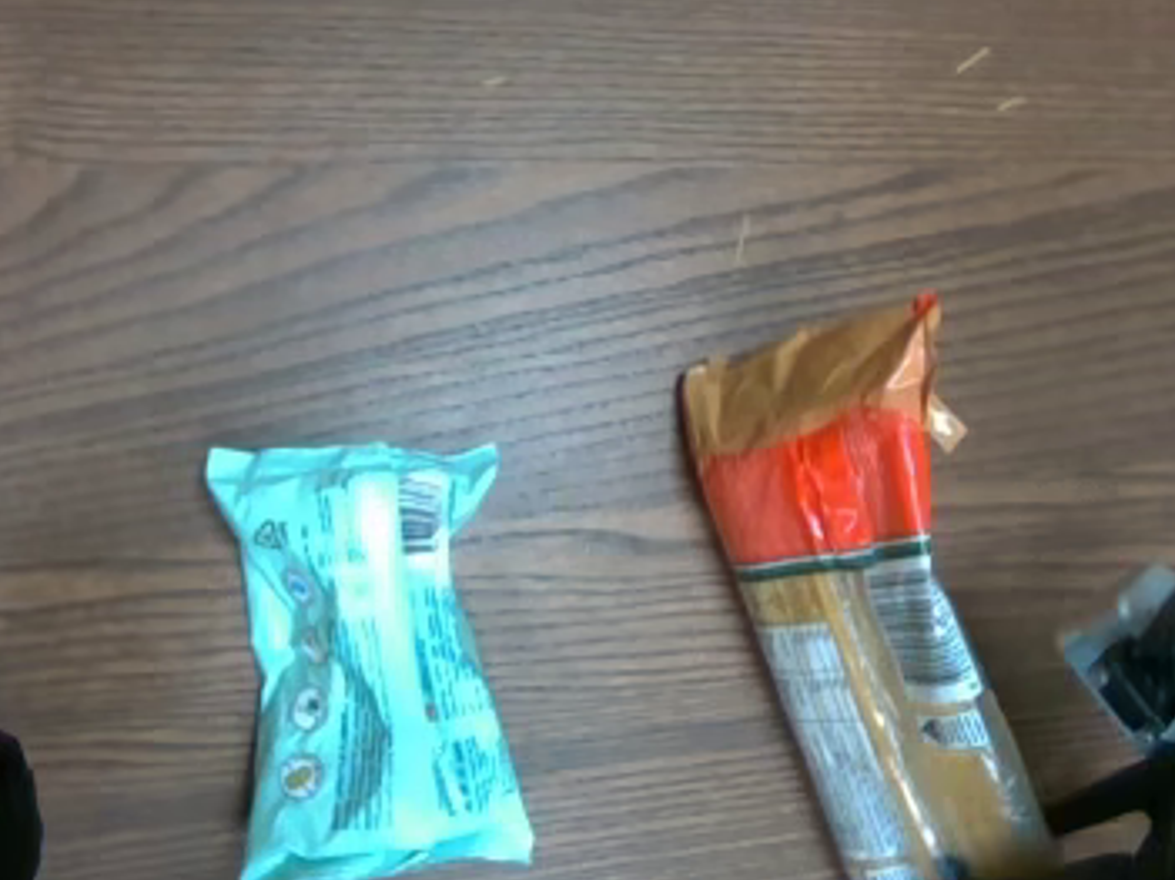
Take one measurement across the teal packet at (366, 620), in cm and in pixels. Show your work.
Physical size ≈ 12.4 cm
Endpoints: (352, 445), (387, 875)
Size in pixels = √((387 − 352)² + (875 − 445)²) = 431 px
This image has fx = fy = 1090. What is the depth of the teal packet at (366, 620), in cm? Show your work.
Depth = focal length × physical size ÷ size in pixels = 1090 × 12.4 ÷ 431 = 31.4 cm
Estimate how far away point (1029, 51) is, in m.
0.43
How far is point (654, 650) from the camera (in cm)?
36.3
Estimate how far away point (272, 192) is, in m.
0.35
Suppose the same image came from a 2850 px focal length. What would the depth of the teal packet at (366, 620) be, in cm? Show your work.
Depth = focal length × physical size ÷ size in pixels = 2850 × 12.4 ÷ 431 = 82.0 cm
